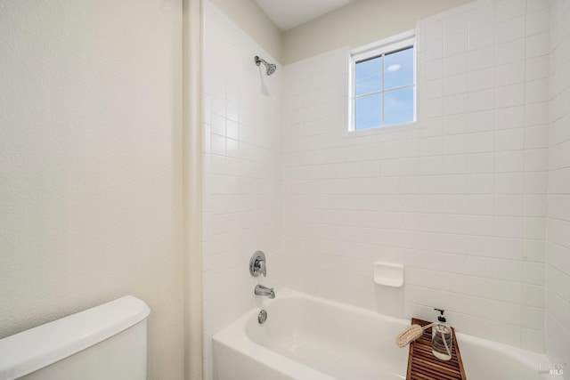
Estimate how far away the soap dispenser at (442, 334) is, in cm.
122.8
